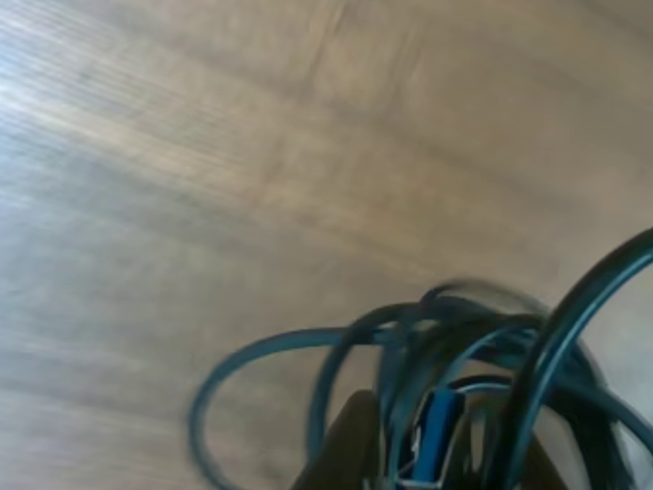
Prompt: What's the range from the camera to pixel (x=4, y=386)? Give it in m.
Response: The camera is 0.233 m from pixel (x=4, y=386).

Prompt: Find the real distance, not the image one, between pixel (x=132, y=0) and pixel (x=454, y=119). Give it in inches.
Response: Straight line: 5.4 in.

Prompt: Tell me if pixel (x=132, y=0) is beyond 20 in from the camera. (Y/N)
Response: N

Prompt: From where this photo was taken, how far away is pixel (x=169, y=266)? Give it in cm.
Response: Estimated at 24.5 cm.

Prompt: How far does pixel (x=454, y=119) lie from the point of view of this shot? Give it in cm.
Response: 27.1 cm from the camera.

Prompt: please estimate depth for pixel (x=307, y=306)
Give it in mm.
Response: I'd estimate 254 mm.

